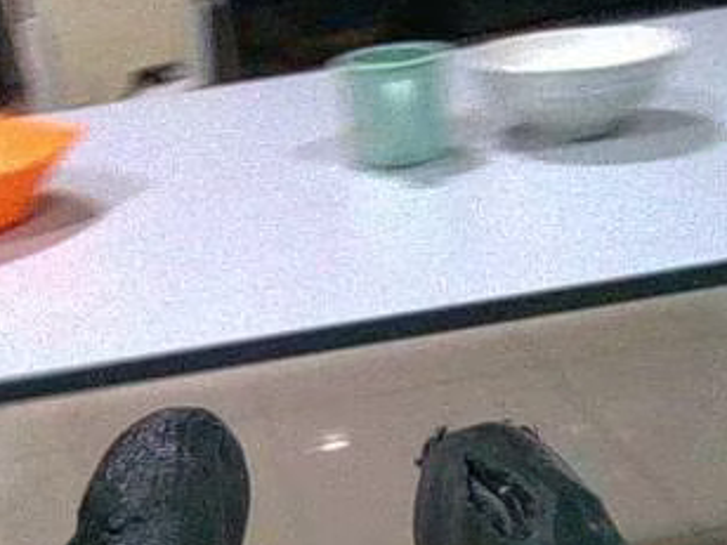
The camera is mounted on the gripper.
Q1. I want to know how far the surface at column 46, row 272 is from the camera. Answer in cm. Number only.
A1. 59.4

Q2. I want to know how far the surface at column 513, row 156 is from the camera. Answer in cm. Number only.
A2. 73.6

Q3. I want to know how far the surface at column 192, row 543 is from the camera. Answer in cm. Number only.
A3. 7.0

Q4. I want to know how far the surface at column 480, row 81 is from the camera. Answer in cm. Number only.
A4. 76.2

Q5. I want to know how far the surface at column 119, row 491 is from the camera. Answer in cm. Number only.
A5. 7.5

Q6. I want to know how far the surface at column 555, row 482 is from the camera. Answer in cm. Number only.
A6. 7.9

